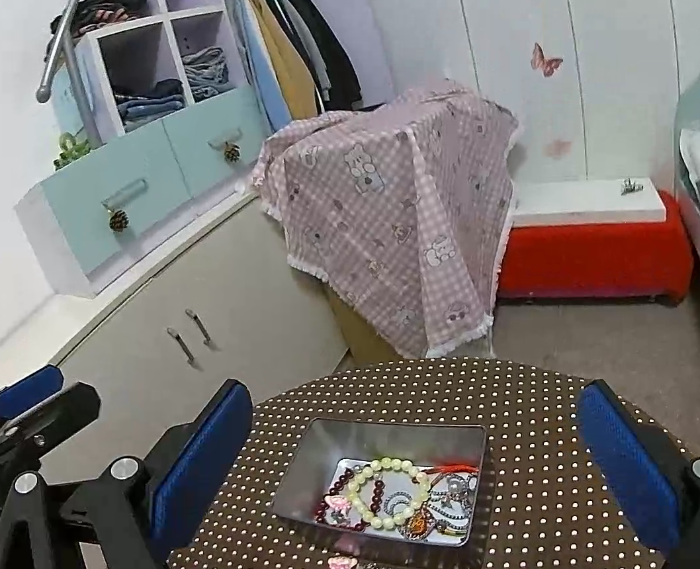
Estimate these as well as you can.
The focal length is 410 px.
Find the distance between the tin @ (309, 454) and the spot at pixel (114, 390).
=> About 646 mm.
Which is nearest the camera out of the spot at pixel (423, 302) and the tin @ (309, 454)?
=> The tin @ (309, 454) is closer to the camera.
Can you tell how far the spot at pixel (277, 255) is from the camera?
=> About 1190 mm from the camera.
Estimate the depth separation of the spot at pixel (339, 108) relative to the spot at pixel (177, 38).
=> My estimate is 395 mm.
